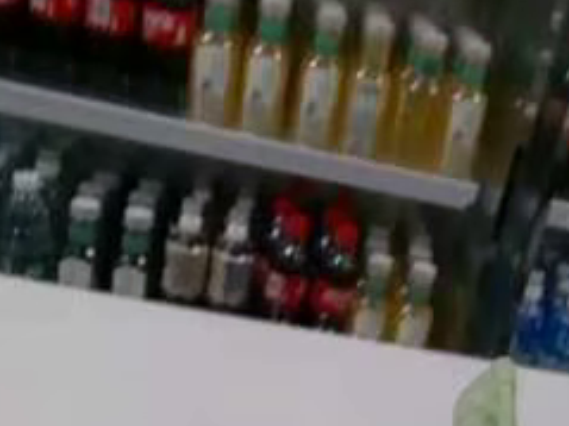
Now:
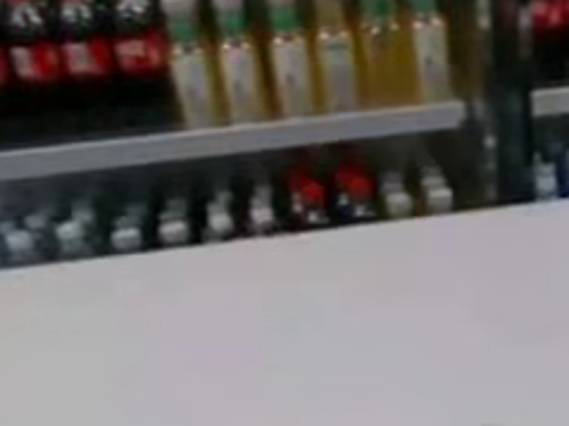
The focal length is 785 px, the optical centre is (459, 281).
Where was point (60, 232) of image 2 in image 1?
[16, 178]
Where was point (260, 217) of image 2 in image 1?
[235, 234]
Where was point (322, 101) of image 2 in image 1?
[337, 138]
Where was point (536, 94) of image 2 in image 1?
[554, 202]
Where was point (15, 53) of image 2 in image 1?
out of view
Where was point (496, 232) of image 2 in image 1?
[516, 392]
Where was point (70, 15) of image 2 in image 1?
out of view
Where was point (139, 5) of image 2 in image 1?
out of view
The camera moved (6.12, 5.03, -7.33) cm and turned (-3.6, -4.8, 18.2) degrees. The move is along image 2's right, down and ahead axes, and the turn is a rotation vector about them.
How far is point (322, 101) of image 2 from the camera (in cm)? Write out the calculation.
Same point in image 1: (337, 138)
Lens distortion: small
Corrected for the turn = (337, 138) rotated by (3.6, 4.8, -18.2) degrees = (355, 124)
Disparity in x = 355 - 322 = 33 px
Pixels from centre = 355 - 459 = -104 px
Depth = (focal length * move right - pixels from centre * move ahead) / disparity = (785 * 6.12 - (-104) * (-7.33)) / 33 = (4804.2 - 762.32) / 33 = 4041.88 / 33 = 122.5 cm
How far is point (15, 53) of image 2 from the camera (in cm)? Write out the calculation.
Same point in image 1: out of view, so can't triangulate
Depth by eye ~ 109.8 cm
